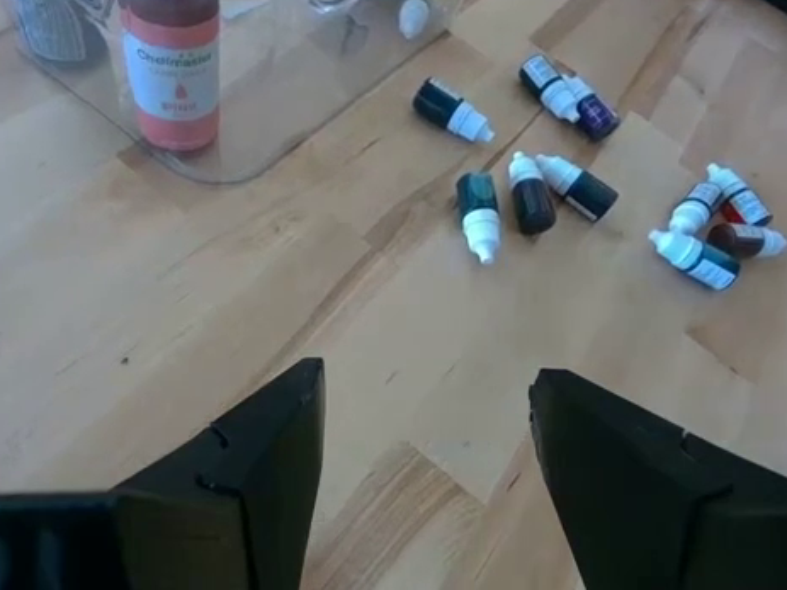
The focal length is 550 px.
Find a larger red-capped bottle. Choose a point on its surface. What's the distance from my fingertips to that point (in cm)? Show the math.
Where the fingertips would meet: pixel (434, 385), depth ≈ 11.0 cm
Larger red-capped bottle: pixel (169, 14), depth ≈ 19.5 cm
Forward = object depth − fingertip depth = 19.5 − 11.0 = 8.5 cm
Right of the fingertips ≈ -8.7 cm
Down from the fingertips ≈ -11.7 cm
Total distance = √(forward² + right² + down²) = √(8.5² + (-8.7)² + (-11.7)²) = 16.9 cm
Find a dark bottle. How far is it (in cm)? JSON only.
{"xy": [536, 215], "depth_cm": 27.7}
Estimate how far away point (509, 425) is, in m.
0.23
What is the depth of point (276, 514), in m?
0.07
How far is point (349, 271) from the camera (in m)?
0.25
